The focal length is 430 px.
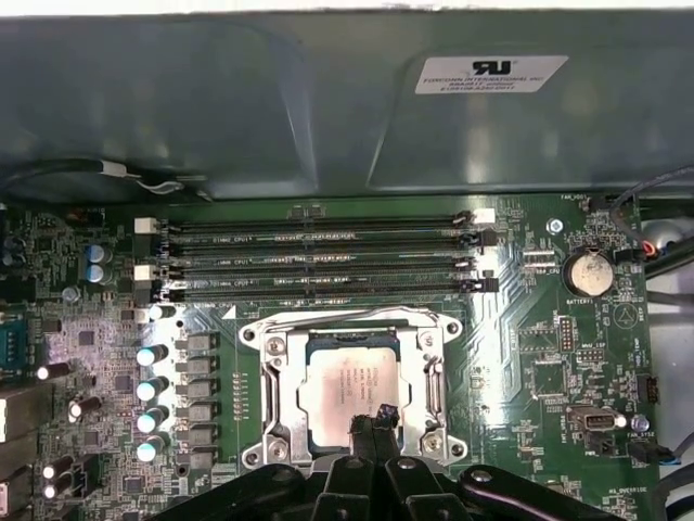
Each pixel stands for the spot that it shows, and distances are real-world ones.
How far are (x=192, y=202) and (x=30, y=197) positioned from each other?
63 millimetres

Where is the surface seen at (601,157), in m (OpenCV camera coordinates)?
(0.098, -0.041, 0.163)

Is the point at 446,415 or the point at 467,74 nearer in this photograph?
the point at 467,74

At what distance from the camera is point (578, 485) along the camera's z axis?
0.20 metres

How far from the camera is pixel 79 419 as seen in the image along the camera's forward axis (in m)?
0.20

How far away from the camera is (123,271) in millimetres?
200

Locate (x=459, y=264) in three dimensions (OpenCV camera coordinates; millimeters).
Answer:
(53, -1, 201)

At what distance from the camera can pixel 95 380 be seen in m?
0.20

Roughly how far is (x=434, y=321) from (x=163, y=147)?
13.4 cm

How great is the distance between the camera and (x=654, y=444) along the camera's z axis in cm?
19.8

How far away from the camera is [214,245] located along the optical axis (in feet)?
0.66

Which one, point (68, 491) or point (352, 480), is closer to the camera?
point (352, 480)

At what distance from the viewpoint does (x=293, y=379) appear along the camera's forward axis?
0.19 m

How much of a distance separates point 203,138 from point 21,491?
177 millimetres

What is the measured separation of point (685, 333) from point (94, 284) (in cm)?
29.7

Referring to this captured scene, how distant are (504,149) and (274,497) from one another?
129mm

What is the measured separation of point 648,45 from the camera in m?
0.09

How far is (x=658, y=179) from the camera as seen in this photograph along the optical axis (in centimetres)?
17.5

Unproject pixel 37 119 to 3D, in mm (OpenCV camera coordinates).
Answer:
(-86, -41, 118)

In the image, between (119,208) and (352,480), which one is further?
(119,208)

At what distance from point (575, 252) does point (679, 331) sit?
0.08m
